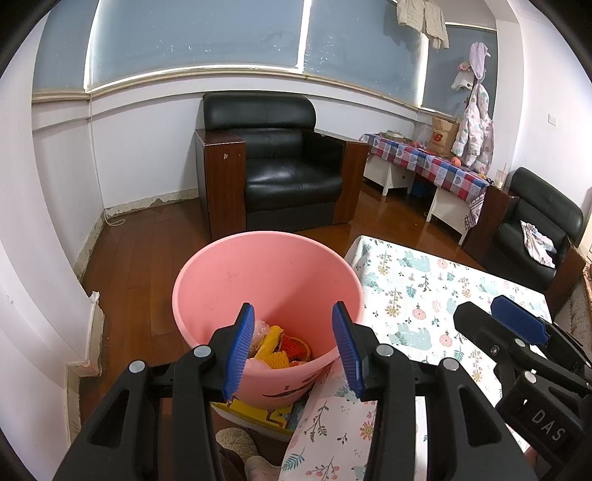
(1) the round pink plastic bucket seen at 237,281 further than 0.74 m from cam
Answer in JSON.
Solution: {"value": false}
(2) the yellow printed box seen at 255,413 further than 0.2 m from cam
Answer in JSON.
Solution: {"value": true}
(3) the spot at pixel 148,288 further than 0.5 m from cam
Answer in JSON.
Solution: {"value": true}
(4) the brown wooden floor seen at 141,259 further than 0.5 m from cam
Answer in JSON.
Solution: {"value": true}
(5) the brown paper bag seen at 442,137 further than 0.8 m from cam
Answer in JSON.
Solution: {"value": true}
